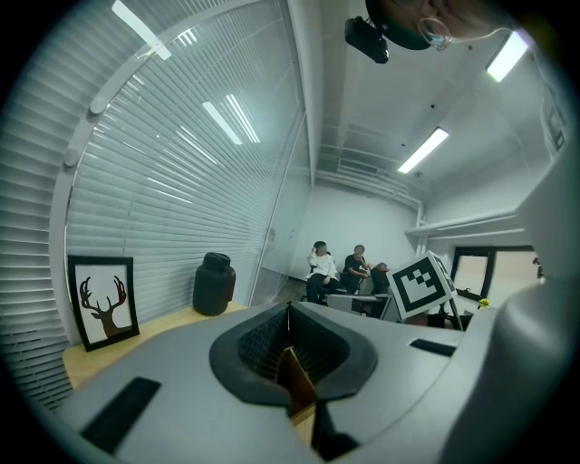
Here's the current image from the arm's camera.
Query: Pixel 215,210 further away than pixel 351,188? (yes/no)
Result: no
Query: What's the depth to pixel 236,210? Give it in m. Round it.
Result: 0.7
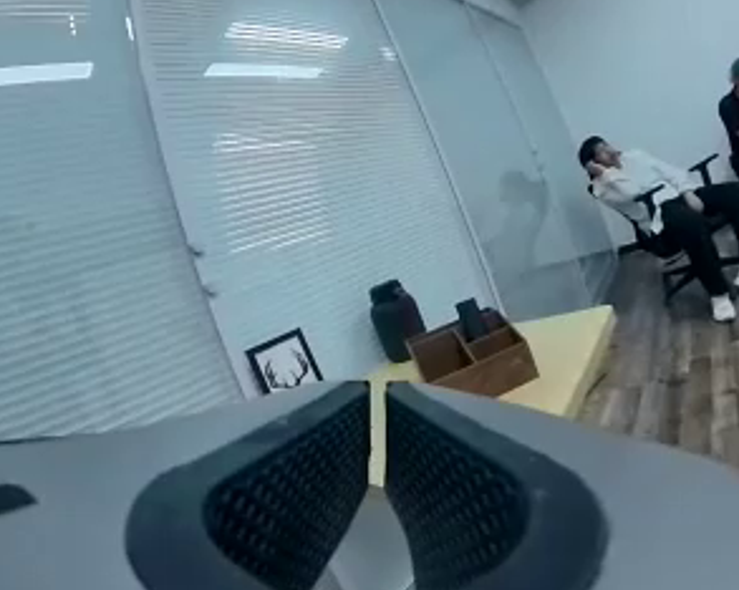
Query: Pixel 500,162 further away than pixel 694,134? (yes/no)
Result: no
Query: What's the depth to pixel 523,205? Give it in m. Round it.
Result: 2.0
